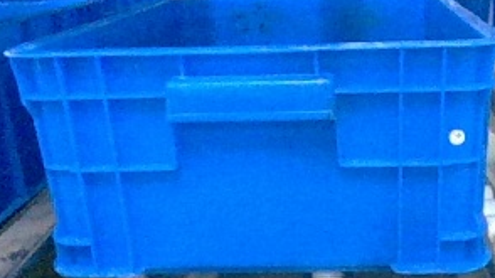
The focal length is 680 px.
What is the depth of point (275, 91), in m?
0.41
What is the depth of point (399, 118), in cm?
43.0
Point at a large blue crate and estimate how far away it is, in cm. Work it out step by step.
Pixel: (246, 130)
Edges: (40, 134), (486, 130)
Size in pixels = √((486 − 40)² + (134 − 130)²) = 446 px
Real size ≈ 29.5 cm
Distance from the camera = focal length × real size ÷ size in pixels = 680 × 29.5 ÷ 446 = 45.0 cm
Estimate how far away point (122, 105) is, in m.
0.43
